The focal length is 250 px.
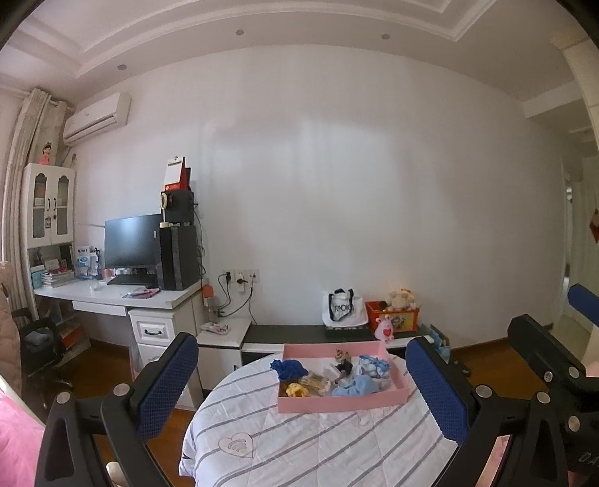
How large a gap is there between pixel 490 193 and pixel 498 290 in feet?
2.507

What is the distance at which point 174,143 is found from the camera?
1.680 meters

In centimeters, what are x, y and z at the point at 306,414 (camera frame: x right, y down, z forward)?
(1.8, 40.7, 50.9)

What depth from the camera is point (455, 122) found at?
147.5 centimetres

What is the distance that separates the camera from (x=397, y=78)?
1479 mm

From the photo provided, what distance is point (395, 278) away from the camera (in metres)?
1.602

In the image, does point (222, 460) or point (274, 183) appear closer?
point (222, 460)

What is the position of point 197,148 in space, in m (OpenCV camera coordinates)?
(-0.741, -0.706, 1.660)

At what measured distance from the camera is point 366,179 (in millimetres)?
1561

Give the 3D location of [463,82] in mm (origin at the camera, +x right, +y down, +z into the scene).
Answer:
(1319, -1339, 1431)

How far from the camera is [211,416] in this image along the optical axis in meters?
0.483

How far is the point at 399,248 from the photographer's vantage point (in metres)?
1.585

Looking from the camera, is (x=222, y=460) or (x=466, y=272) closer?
(x=222, y=460)

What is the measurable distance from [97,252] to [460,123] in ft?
10.621

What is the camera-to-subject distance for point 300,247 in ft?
5.353

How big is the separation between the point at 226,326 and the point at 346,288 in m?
0.847

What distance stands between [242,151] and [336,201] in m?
0.722

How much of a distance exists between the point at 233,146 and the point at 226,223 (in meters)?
0.539

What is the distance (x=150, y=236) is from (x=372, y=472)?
6.100 feet

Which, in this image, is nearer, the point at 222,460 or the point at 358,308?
the point at 222,460

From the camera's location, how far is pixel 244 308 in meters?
1.701
